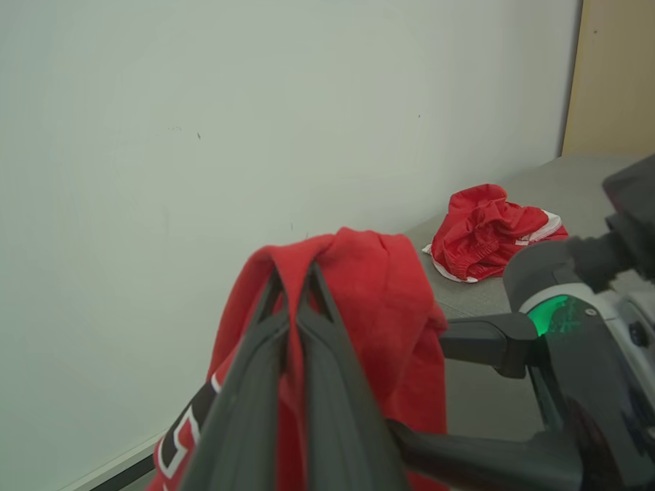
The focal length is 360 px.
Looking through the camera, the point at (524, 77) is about 1147 mm away.
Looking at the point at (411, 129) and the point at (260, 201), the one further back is the point at (411, 129).
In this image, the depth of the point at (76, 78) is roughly 435 mm.
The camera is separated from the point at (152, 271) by 559 mm.
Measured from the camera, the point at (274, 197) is 679 mm away.
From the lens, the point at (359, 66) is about 734 mm away.
